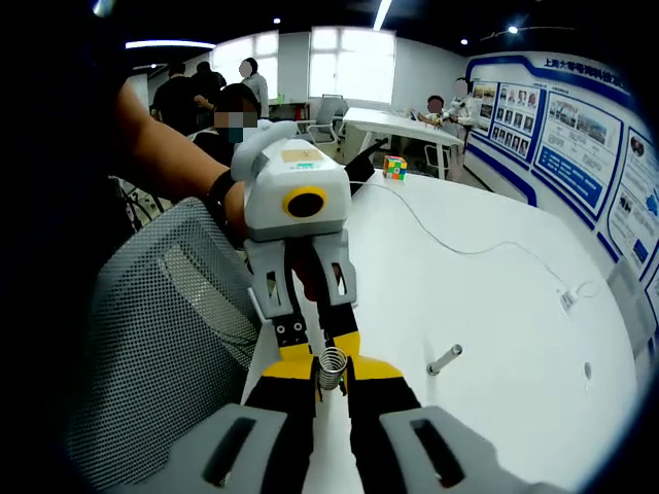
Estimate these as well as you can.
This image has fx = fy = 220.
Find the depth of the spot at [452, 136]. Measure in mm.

around 1758 mm

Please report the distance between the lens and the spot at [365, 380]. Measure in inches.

around 3.0 in

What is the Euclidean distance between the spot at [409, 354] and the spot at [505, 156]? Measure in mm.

around 3404 mm

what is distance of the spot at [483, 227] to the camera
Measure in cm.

around 43.6 cm

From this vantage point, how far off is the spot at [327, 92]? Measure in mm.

around 3413 mm

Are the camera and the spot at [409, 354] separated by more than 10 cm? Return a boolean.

true

